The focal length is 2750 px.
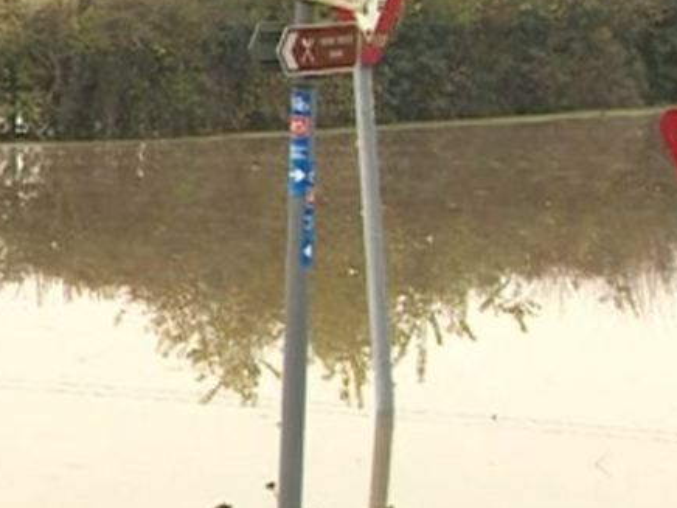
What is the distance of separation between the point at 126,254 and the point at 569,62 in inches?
653

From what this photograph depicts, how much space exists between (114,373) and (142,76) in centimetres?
1668

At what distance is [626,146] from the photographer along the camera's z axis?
3017 centimetres

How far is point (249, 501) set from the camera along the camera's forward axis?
11.1 m

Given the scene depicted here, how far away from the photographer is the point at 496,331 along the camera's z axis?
53.2ft

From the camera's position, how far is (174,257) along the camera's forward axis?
19.5 metres

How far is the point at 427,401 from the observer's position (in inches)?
536

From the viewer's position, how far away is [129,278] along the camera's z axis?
18451 mm

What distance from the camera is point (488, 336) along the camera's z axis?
1601cm

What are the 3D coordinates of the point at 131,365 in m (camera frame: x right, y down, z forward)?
(-1.11, 0.60, 14.75)

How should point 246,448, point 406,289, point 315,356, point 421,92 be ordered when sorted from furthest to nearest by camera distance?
1. point 421,92
2. point 406,289
3. point 315,356
4. point 246,448

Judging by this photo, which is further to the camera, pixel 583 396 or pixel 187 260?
pixel 187 260

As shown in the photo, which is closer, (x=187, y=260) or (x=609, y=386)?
(x=609, y=386)

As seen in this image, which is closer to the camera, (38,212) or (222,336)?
(222,336)

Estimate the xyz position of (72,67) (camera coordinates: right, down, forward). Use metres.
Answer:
(-2.94, -2.06, 30.44)

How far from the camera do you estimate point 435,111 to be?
34.1 meters

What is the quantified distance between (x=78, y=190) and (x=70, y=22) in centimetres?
623

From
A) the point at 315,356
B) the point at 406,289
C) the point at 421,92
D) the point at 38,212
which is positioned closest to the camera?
the point at 315,356

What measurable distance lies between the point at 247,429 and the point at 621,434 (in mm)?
1741

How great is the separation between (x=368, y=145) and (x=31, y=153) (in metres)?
17.5

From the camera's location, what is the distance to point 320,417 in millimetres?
13042

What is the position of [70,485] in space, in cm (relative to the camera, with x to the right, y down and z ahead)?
(-110, 95, 1140)

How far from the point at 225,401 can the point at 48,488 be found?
2.38m
